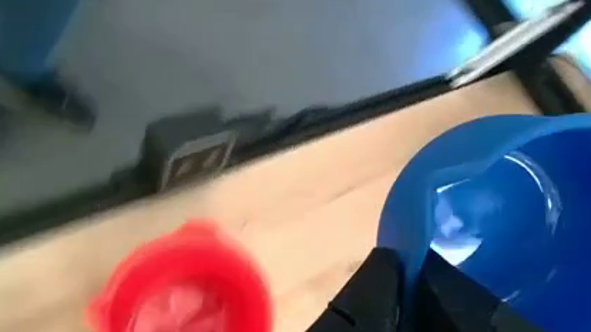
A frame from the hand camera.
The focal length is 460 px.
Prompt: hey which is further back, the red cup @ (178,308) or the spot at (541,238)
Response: red cup @ (178,308)

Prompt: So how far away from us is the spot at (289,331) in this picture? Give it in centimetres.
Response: 30.2

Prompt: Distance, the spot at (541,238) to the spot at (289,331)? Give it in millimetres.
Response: 204

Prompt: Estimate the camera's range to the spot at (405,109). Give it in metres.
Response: 0.448

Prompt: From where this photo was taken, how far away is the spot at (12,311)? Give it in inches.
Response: 10.1

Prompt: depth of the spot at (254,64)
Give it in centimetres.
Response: 40.2

